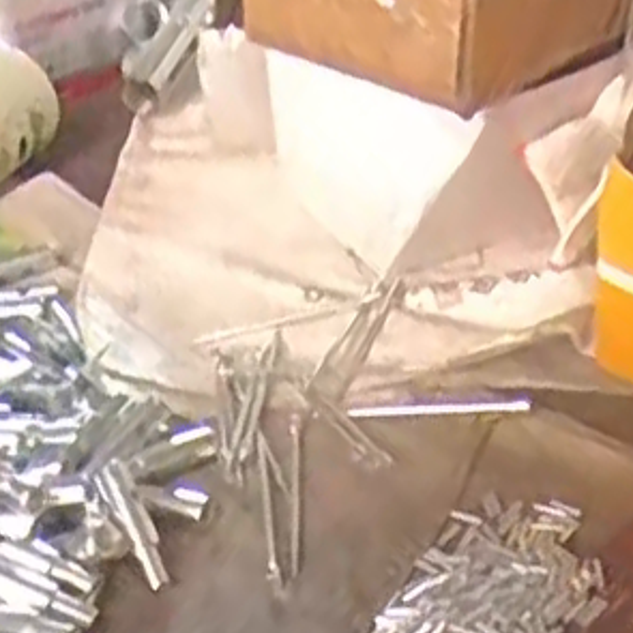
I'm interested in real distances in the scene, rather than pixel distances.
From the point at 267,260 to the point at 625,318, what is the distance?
0.200m

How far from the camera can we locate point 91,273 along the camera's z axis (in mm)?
599

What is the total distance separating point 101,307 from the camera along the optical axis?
56.9 cm

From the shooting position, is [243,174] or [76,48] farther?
[76,48]

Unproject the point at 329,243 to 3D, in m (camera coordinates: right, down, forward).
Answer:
(0.007, -0.037, 0.628)

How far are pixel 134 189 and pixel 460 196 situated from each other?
0.197m

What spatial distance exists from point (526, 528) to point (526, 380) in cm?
9.9

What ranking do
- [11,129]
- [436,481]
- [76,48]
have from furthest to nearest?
[76,48] > [11,129] > [436,481]

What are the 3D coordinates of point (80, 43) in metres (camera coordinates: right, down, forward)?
(-0.153, -0.176, 0.800)

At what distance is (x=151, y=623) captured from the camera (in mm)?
409

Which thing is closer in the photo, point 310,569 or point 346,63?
point 310,569

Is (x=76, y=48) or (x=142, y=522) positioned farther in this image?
(x=76, y=48)

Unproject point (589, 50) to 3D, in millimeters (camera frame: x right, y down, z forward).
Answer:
(119, -116, 537)

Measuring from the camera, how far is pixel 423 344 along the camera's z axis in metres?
0.534

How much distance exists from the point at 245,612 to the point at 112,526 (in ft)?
0.189

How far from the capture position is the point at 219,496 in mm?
458

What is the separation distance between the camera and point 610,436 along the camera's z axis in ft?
1.537

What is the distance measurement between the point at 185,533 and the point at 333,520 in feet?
0.179

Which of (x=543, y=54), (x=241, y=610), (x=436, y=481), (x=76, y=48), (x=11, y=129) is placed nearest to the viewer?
(x=241, y=610)

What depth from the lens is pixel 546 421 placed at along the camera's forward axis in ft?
1.572

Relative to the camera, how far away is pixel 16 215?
66.5 cm

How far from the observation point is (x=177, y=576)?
42.4cm

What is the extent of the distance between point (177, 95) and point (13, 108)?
11.2 centimetres
